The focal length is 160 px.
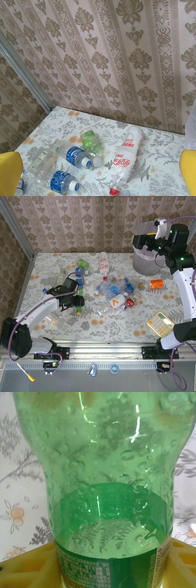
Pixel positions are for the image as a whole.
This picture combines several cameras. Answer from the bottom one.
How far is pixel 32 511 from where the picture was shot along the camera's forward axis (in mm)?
177

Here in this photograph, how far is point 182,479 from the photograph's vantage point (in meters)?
0.198

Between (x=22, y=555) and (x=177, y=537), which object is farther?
(x=177, y=537)

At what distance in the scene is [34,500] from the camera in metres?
0.176

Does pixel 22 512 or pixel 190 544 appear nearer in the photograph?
pixel 22 512

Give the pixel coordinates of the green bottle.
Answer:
(108, 494)

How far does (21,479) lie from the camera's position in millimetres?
172

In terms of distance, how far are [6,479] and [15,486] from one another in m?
0.011

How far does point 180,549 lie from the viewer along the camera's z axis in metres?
0.074

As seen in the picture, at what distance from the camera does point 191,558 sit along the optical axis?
0.067 metres

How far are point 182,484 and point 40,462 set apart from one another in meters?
0.174

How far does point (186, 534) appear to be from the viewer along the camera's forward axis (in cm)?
20.9

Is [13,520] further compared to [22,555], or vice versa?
[13,520]

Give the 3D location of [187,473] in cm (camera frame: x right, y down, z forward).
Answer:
(11.7, -2.2, 19.8)

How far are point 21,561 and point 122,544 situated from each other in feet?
0.176

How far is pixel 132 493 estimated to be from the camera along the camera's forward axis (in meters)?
0.047

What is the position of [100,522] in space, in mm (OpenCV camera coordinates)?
(1, 9, 45)

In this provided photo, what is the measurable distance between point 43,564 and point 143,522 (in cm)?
4.8
